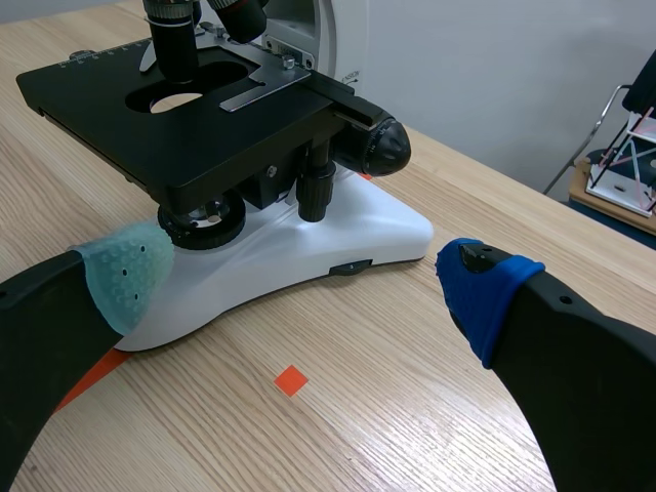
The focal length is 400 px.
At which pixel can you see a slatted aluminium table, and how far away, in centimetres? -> Not in view
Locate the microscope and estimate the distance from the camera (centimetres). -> (309, 235), 34 cm
